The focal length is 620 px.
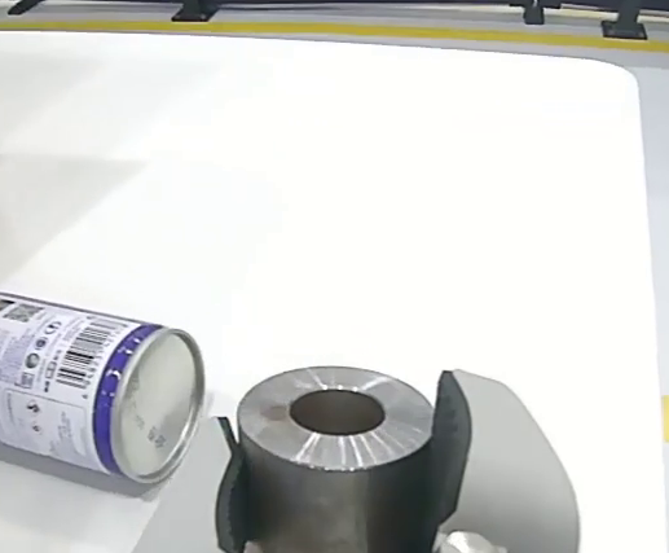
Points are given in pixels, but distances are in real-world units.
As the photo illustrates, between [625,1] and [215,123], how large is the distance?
2.204 m

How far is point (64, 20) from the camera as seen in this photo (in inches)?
99.71

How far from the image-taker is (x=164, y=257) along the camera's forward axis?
0.873 feet

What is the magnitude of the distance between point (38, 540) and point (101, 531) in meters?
0.018

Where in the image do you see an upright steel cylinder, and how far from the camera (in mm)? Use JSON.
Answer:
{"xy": [325, 529], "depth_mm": 101}

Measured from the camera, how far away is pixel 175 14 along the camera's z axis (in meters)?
2.466

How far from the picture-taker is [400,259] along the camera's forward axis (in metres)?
0.257

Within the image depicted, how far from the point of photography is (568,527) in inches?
3.31

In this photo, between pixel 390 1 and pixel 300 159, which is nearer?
pixel 300 159

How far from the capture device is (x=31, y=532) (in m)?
0.170

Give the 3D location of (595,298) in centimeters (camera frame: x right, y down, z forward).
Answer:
(9.8, 1.0, 23.4)

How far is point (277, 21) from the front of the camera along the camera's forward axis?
2340mm

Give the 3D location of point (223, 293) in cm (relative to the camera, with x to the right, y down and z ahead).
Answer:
(-4.4, 0.9, 24.6)

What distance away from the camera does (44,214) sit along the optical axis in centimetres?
29.6

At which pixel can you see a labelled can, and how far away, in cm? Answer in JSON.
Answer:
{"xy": [29, 381], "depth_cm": 16.2}

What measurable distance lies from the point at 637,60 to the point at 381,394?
2213mm

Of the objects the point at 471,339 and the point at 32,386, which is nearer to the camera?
the point at 32,386

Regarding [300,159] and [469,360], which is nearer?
[469,360]

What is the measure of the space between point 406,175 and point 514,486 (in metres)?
0.233
